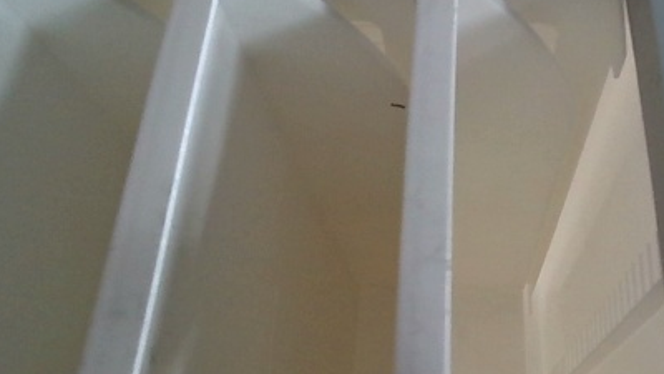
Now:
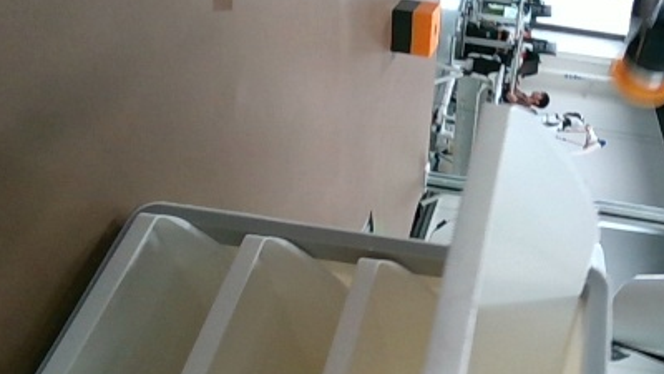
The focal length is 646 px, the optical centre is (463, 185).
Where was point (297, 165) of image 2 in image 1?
out of view
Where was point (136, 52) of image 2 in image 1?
out of view
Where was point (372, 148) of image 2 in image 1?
out of view
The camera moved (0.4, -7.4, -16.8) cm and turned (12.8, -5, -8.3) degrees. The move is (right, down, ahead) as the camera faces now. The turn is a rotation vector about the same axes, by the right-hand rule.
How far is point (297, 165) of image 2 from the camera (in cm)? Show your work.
Same point in image 1: out of view, so can't triangulate
Estimated depth ≈ 68.4 cm
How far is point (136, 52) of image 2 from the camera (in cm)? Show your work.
Same point in image 1: out of view, so can't triangulate
Estimated depth ≈ 37.1 cm
